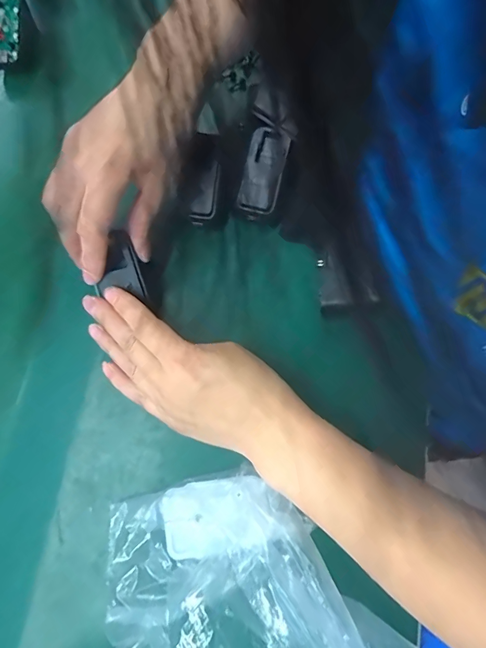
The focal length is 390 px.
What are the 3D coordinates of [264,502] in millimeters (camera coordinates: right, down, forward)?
(14, 119, 257)

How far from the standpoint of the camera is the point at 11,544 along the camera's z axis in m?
0.256

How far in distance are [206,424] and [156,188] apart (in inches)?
6.12

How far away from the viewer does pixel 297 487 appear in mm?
220

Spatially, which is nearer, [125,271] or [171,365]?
[171,365]

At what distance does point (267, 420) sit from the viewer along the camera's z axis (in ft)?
0.729

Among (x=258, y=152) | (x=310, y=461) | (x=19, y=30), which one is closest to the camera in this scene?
(x=310, y=461)

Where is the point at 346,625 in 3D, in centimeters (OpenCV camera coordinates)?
(5.4, 15.9, 20.3)

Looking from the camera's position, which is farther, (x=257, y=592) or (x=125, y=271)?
(x=125, y=271)

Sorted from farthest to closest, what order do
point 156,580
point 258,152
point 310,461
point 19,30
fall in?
point 19,30
point 258,152
point 156,580
point 310,461

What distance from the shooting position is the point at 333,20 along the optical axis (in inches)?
10.64

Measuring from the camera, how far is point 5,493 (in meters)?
0.256

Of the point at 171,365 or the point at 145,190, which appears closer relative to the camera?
the point at 171,365

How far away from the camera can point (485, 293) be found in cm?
16.9

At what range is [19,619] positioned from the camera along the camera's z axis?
0.251m

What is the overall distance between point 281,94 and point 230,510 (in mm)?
304

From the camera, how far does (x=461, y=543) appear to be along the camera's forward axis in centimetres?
21.3

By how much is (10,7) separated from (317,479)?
1.514 ft

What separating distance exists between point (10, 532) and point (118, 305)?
0.166 m

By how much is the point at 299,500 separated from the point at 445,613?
0.092 metres

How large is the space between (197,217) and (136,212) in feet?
0.179

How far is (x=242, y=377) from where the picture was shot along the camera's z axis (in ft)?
0.736

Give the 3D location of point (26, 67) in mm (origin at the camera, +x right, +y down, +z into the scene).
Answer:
(-204, -242, 365)
